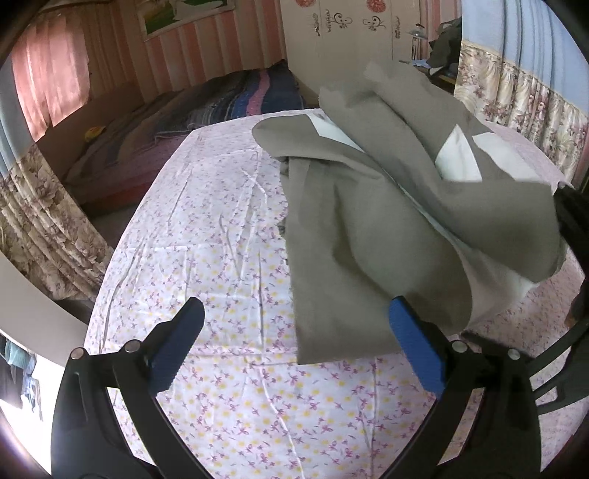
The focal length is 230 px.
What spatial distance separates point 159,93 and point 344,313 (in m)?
3.709

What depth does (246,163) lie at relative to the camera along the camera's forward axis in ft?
1.016

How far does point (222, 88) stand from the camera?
1659 mm

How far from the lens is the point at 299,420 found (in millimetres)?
110

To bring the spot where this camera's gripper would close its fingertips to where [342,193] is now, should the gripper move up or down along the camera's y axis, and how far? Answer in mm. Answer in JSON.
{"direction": "up", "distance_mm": 65}

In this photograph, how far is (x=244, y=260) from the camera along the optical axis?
198 mm

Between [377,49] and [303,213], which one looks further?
[377,49]

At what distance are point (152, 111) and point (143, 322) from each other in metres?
2.374

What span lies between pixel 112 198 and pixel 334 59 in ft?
8.405

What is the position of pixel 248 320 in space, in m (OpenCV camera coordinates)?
(-0.035, 0.064, 0.161)

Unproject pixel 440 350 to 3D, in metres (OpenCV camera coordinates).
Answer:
(0.051, 0.040, 0.061)

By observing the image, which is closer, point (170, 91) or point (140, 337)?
point (140, 337)

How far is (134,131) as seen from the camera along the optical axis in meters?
1.307

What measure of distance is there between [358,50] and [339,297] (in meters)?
2.721

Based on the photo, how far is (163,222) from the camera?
24.8 centimetres

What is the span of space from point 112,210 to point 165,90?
6.861 ft

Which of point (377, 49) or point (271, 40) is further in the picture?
point (271, 40)

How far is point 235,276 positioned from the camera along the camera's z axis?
7.38 inches

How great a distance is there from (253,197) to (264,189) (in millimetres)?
17

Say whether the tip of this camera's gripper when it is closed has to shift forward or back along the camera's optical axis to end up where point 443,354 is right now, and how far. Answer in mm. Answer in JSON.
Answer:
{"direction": "back", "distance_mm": 73}

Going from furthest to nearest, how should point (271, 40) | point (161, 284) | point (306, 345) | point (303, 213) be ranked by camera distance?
point (271, 40) > point (161, 284) > point (303, 213) > point (306, 345)

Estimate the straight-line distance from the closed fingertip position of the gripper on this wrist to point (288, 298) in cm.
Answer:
4.3

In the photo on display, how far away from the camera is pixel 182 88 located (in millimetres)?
2430

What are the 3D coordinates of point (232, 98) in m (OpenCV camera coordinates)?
(-0.418, -0.921, 1.289)

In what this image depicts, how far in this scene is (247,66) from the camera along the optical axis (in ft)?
7.700

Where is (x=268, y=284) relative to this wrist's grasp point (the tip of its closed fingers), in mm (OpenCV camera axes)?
(-21, 4, 50)

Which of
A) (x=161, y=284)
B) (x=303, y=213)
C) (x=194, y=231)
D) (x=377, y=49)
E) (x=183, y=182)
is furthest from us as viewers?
(x=377, y=49)
